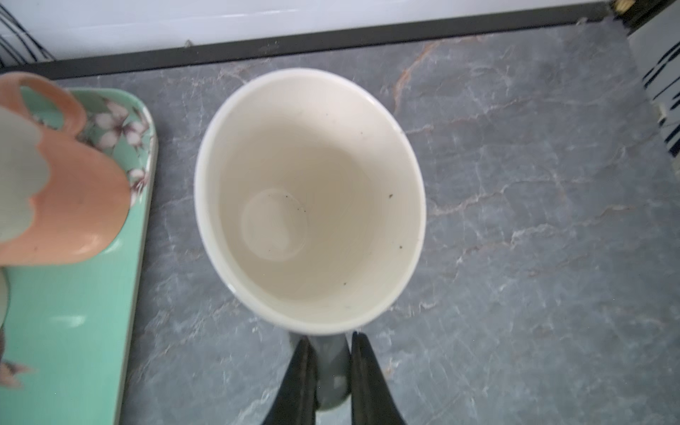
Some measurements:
Give three numbers, x, y, z, in cm: the position of the mug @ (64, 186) relative to the camera, with axes x right, y up, z backward. (-16.6, 1.4, -14.6)
